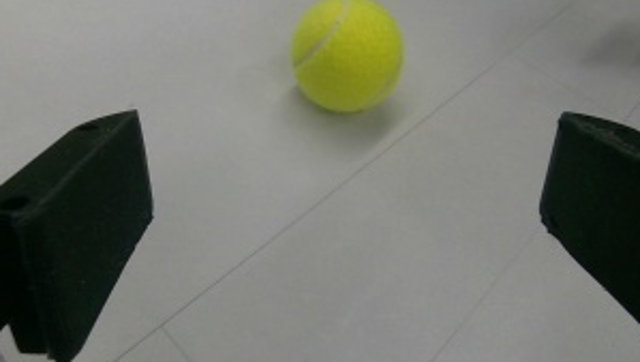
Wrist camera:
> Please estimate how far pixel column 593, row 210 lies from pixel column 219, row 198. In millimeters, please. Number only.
191
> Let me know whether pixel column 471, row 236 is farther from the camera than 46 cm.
Nope
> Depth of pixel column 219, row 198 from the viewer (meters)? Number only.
0.244
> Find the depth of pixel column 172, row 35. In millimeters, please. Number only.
323
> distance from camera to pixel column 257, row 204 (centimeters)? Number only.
24.4
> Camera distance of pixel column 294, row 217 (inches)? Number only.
9.5
